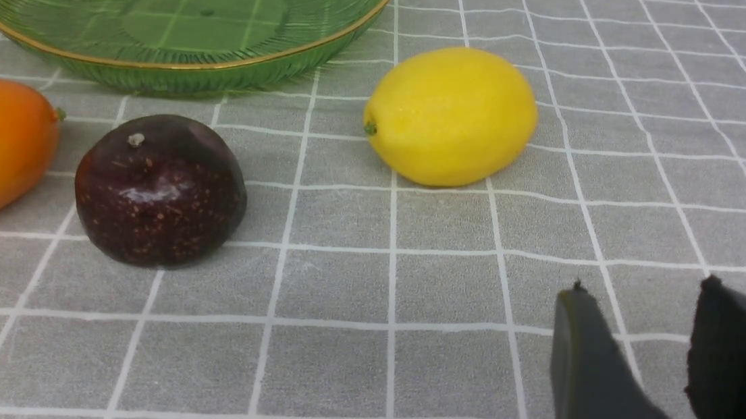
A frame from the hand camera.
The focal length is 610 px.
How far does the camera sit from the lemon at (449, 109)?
272 mm
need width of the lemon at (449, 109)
82 mm
